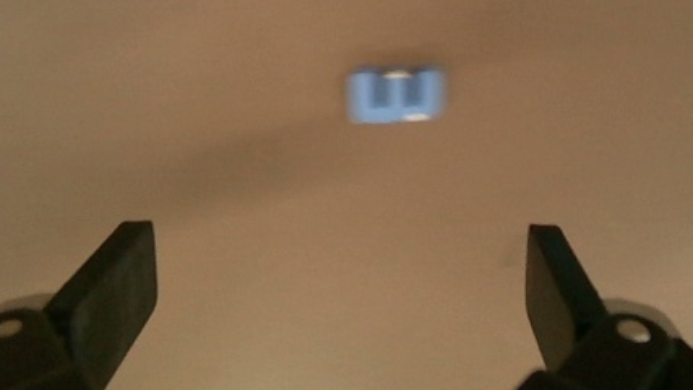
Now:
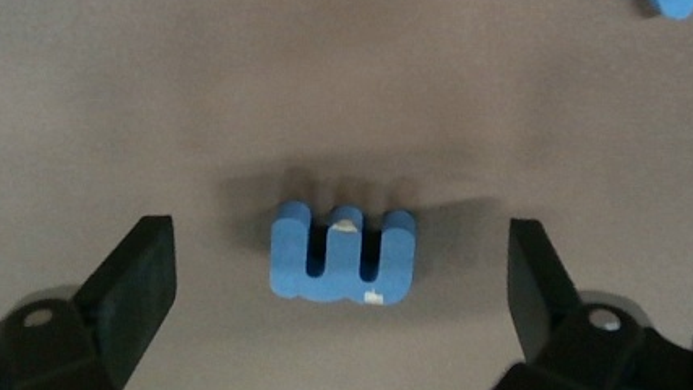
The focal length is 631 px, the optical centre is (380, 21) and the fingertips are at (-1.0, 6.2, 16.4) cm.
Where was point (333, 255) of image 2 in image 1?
[390, 92]
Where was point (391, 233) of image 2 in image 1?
[430, 73]
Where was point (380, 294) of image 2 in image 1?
[425, 113]
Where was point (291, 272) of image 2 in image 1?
[361, 107]
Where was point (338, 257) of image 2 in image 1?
[394, 93]
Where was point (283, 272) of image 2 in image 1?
[355, 108]
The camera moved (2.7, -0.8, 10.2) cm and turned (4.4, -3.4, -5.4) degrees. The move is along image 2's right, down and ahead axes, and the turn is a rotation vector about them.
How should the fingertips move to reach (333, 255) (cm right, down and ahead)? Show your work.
Same point in image 1: (390, 92)
Lens distortion: small
With the camera's turn undone = (390, 92) rotated by (-4.4, 3.4, 5.4) degrees = (419, 144)
Parallax in y = 144 - 255 = -111 px
Pixels from centre = 144 - 21 = 123 px
Depth = (focal length * move down - pixels from centre * move ahead) / parallax = (631 * (-0.8) - 123 * 10.2) / (-111) = (-504.8 - 1254.6) / (-111) = -1759.4 / (-111) = 15.9 cm
Right of the camera = (x - centre x) * depth / focal length = (333 - 380) * 15.9 / 631 = -1.2 cm
Down from the camera = (y - centre y) * depth / focal length = (255 - 21) * 15.9 / 631 = 5.9 cm
From the fingertips = (right, down, depth) - fingertips = (-1.2, 5.9, 15.9) - (-1.0, 6.2, 16.4) = (-0.2, -0.3, -0.5) cm
If I closed now, would that point be between the fingertips? yes
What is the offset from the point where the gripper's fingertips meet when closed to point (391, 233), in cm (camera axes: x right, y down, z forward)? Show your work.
Same point in image 1: (430, 73)
Lens distortion: small
With the camera's turn undone = (430, 73) rotated by (-4.4, 3.4, 5.4) degrees = (461, 129)
Parallax in y = 129 - 233 = -104 px
Pixels from centre = 129 - 21 = 108 px
Depth = (focal length * move down - pixels from centre * move ahead) / parallax = (631 * (-0.8) - 108 * 10.2) / (-104) = (-504.8 - 1101.6) / (-104) = -1606.4 / (-104) = 15.4 cm
Right of the camera = (x - centre x) * depth / focal length = (391 - 380) * 15.4 / 631 = 0.3 cm
Down from the camera = (y - centre y) * depth / focal length = (233 - 21) * 15.4 / 631 = 5.2 cm
From the fingertips = (right, down, depth) - fingertips = (0.3, 5.2, 15.4) - (-1.0, 6.2, 16.4) = (1.3, -1.0, -1.0) cm
If I closed now, would that point be between the fingertips? maybe
